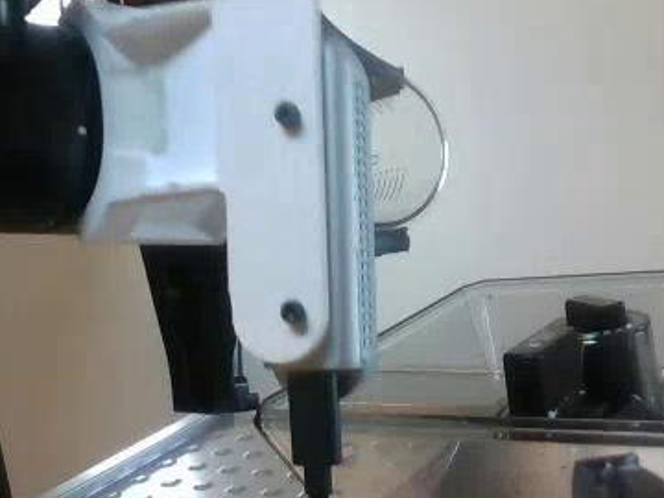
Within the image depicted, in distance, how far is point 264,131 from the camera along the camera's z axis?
0.848ft

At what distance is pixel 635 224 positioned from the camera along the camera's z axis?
1.077 meters

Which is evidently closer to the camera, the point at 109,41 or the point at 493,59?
the point at 109,41

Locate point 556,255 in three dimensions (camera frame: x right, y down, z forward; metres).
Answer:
(0.218, 0.007, 1.122)

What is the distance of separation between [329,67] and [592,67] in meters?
0.858

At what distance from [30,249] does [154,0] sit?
123.8cm

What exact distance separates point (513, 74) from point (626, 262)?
0.686 ft

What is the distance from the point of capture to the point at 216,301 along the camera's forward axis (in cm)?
33.6

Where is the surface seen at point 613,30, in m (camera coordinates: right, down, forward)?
(0.252, -0.196, 1.059)

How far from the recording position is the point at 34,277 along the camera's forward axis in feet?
5.028

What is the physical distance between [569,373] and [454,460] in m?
0.057

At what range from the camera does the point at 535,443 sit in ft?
0.979

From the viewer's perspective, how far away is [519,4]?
1.099 m

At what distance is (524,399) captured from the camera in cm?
33.1

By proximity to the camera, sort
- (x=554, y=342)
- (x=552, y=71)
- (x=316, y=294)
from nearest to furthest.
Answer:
1. (x=316, y=294)
2. (x=554, y=342)
3. (x=552, y=71)

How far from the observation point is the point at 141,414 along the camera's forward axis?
4.858 feet

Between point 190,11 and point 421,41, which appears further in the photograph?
point 421,41

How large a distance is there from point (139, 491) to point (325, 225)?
0.764 ft

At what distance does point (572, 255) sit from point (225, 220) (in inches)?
34.33

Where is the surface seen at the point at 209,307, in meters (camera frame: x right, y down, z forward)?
(-0.036, 0.017, 0.334)

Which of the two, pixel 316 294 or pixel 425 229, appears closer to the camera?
pixel 316 294

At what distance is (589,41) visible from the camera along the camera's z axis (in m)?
1.071

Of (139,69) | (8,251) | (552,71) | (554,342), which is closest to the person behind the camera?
(139,69)
